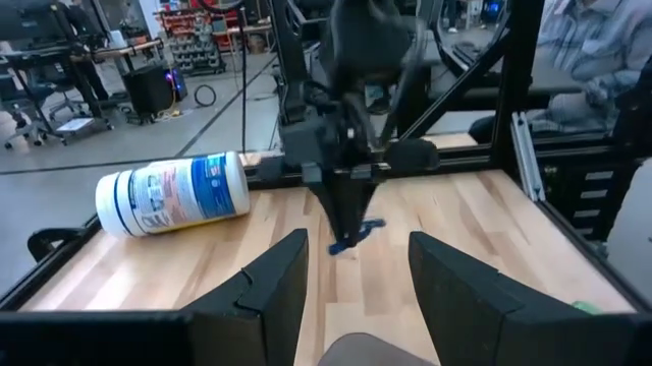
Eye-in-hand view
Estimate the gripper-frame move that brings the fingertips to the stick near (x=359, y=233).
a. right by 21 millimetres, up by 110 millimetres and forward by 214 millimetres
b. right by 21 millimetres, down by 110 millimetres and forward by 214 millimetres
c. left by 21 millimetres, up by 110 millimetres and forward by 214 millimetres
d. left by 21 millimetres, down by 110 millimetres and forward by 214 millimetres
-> b. right by 21 millimetres, down by 110 millimetres and forward by 214 millimetres
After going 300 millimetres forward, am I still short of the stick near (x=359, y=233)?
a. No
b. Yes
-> a. No
